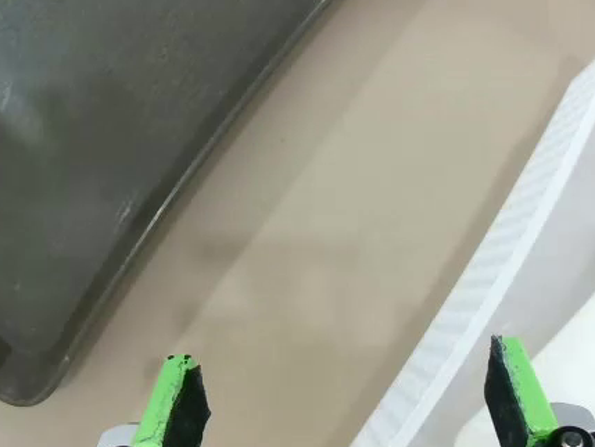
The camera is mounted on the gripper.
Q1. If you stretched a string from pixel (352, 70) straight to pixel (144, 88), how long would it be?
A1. 11.2cm

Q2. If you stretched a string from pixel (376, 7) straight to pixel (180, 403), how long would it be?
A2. 23.8cm

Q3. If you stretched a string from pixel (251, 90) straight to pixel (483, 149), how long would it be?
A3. 12.9cm

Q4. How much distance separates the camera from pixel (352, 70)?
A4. 26.4cm

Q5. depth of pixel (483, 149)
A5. 26.3cm

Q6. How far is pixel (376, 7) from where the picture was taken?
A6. 27.0cm

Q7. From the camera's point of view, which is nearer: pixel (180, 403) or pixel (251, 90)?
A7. Pixel (180, 403)

